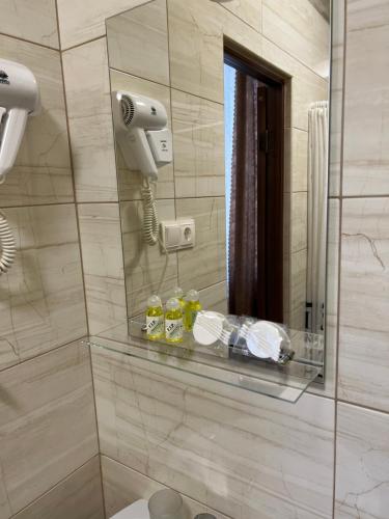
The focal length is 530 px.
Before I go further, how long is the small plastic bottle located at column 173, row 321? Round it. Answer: 8cm
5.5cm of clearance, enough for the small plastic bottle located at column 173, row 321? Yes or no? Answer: Yes
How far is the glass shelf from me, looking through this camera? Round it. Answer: 92cm
